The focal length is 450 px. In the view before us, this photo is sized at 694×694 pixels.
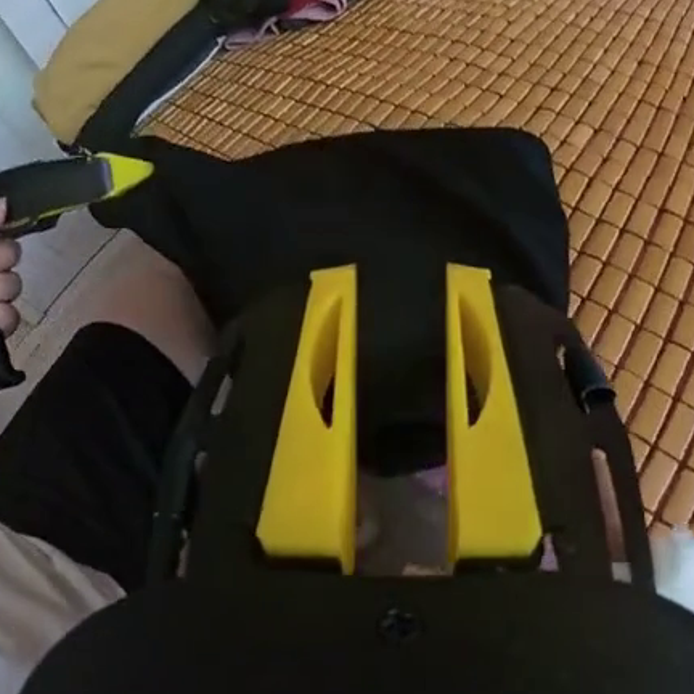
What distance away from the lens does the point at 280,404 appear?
0.08 metres

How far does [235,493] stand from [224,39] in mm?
824

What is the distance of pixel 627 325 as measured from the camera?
0.988 ft

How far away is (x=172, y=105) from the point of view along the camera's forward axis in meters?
0.64

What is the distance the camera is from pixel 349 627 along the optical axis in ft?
0.17

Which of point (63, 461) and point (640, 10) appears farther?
point (640, 10)

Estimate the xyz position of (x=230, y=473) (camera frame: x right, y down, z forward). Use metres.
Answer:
(-0.019, 0.021, 0.074)

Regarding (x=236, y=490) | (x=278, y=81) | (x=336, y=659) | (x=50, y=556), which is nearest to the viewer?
(x=336, y=659)

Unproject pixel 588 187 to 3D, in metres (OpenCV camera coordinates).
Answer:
(0.222, -0.142, 0.357)

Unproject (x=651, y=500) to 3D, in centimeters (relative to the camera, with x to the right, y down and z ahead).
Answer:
(19.7, 11.1, 25.3)

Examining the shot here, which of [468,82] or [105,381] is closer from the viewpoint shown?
[105,381]

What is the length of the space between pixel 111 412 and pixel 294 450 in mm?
302

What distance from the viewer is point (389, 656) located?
0.05 m

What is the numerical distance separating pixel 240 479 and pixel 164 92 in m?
0.78

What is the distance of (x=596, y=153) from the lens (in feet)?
1.21

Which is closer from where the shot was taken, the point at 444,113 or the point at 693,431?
the point at 693,431

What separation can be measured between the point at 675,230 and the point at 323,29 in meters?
0.61

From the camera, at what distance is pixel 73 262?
131.0 cm

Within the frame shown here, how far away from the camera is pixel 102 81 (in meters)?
0.57

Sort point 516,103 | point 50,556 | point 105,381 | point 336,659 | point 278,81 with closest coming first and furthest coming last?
point 336,659 < point 50,556 < point 105,381 < point 516,103 < point 278,81

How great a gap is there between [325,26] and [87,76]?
0.39 metres

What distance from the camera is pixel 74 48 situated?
559mm

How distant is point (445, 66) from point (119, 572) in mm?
607
